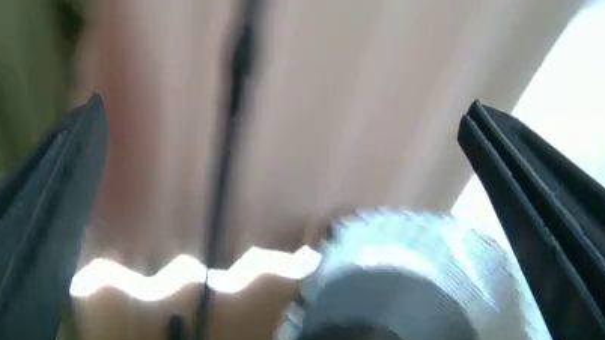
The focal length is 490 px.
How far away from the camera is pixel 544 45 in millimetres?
939

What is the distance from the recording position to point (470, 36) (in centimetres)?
89.4

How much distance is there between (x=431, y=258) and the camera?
0.945 meters

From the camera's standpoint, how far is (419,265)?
0.962m

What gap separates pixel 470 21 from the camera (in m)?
0.867

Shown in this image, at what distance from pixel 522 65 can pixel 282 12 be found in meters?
0.508

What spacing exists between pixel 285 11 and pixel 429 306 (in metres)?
0.604

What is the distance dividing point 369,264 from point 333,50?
409mm

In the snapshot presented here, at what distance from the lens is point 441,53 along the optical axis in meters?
0.908

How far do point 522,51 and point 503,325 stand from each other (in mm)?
491

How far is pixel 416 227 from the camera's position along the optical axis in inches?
35.63

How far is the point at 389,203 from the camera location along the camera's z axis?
1.243m

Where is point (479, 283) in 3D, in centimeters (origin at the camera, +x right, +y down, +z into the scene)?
(30.5, 19.6, 89.9)

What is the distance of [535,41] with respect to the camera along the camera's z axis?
0.926 m

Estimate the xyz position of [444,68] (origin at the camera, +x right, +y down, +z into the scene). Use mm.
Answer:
(265, -193, 939)

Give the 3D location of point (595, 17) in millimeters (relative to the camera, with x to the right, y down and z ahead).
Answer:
(478, -252, 833)

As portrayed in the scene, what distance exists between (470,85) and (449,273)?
1.195ft
